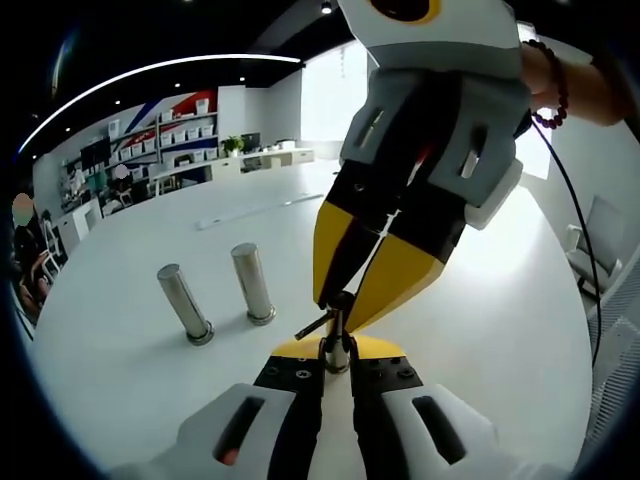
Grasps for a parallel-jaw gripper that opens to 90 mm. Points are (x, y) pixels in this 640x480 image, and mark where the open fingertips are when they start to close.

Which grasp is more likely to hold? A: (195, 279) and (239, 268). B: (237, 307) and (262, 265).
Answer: B

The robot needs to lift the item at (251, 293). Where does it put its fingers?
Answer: [[226, 290], [277, 278]]

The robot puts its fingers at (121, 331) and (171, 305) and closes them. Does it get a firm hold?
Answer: No

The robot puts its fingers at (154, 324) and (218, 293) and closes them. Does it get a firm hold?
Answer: Yes

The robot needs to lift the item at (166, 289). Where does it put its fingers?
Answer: [[164, 299], [206, 307]]

